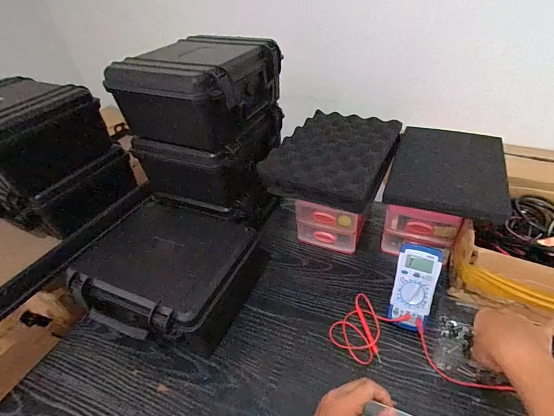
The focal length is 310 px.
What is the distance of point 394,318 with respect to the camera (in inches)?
20.42

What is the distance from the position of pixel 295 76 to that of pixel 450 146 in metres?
0.820

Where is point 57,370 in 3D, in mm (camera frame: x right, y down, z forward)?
(-356, 266, 539)

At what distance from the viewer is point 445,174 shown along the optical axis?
0.662 m

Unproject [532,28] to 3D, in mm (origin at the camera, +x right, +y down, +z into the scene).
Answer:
(910, -636, 1057)

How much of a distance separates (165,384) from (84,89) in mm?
606

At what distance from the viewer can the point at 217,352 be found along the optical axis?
1.752ft

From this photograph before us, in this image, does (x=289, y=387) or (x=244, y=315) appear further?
(x=244, y=315)

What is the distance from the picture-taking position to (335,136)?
1.987 feet

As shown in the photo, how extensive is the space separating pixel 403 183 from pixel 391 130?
14.3 centimetres

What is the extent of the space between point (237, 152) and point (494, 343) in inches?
19.42

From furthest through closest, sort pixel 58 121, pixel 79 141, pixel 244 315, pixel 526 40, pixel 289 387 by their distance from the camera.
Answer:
pixel 526 40 > pixel 79 141 > pixel 58 121 > pixel 244 315 > pixel 289 387

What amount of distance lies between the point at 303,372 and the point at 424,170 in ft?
1.589

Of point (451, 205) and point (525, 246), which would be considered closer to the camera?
point (525, 246)

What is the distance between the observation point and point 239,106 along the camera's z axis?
565 millimetres

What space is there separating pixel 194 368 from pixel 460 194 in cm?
61.7

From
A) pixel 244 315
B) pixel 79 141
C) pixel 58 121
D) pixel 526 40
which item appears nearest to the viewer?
pixel 244 315

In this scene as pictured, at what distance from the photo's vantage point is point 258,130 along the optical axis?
2.101ft

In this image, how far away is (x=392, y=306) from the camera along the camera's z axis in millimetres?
524

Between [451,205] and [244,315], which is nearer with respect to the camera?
[244,315]

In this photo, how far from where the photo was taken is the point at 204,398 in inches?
19.11

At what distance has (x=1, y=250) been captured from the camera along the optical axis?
75.6 cm

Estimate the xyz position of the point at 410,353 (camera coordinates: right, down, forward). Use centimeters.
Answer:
(21.8, 23.5, 49.6)
